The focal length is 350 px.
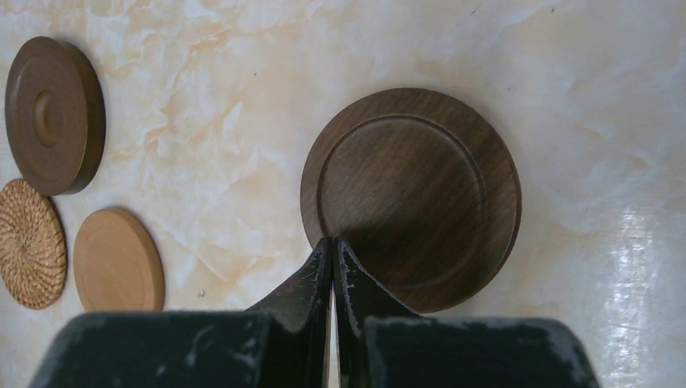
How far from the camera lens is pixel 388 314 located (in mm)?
74

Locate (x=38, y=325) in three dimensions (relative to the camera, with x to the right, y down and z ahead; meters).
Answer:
(-0.263, 0.111, 0.298)

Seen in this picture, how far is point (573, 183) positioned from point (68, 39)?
1.033 ft

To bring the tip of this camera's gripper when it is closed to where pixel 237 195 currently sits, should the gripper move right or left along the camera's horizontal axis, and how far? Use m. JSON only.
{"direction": "left", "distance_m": 0.052}

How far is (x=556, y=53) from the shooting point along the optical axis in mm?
116

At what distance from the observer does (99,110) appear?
22.6 centimetres

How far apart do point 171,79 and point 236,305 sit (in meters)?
0.133

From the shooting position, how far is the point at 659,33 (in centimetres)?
10.4

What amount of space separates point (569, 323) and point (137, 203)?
23.8cm

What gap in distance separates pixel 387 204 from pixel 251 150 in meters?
0.079

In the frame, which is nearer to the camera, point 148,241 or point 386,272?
point 386,272

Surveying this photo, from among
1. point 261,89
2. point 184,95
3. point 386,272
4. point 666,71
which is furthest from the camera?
point 184,95

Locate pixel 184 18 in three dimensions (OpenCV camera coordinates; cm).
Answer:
(-8.7, -9.7, 19.0)

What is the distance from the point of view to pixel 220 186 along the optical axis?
0.189 meters

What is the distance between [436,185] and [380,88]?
4.7 cm

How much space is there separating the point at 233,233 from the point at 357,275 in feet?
0.355

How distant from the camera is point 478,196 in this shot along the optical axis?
124 mm

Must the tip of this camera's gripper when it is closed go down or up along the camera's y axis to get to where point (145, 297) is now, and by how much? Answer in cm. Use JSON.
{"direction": "down", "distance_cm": 4.3}

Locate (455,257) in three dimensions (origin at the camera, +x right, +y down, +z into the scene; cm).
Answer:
(4.2, 2.3, 13.1)

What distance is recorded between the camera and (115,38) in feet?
0.716

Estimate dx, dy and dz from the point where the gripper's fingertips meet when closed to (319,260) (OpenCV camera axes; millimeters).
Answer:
(-4, 0, -36)

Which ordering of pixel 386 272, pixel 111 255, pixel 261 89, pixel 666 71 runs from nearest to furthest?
pixel 666 71 < pixel 386 272 < pixel 261 89 < pixel 111 255

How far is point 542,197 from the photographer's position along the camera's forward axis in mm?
122

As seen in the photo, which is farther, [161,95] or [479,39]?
[161,95]

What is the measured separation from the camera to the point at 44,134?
0.255m

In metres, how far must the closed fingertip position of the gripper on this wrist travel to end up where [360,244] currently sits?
0.011

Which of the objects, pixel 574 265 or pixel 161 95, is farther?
pixel 161 95
